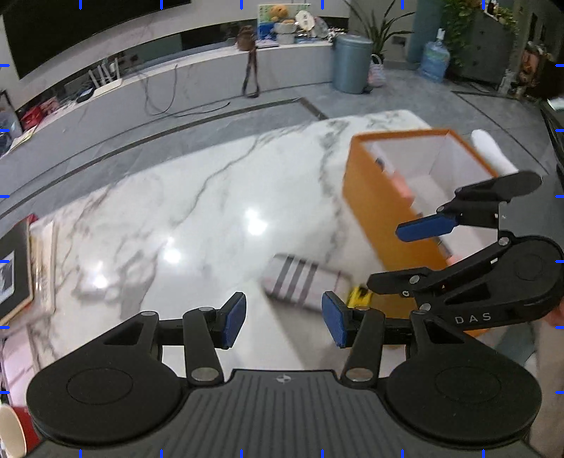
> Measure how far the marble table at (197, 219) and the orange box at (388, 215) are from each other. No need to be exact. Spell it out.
Twenty-seven centimetres.
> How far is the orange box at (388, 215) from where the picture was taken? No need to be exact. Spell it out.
Thirty centimetres.
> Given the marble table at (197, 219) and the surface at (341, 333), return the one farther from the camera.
The marble table at (197, 219).
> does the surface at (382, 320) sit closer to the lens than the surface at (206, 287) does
Yes.
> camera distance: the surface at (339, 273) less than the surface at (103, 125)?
Yes.
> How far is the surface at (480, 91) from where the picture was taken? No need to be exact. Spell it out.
One hundred ninety-seven centimetres.
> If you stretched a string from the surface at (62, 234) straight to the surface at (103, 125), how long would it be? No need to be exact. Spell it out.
One hundred twenty-four centimetres.
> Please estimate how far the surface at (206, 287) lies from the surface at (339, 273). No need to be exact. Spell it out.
Seventeen centimetres.
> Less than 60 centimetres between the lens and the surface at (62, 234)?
Yes.
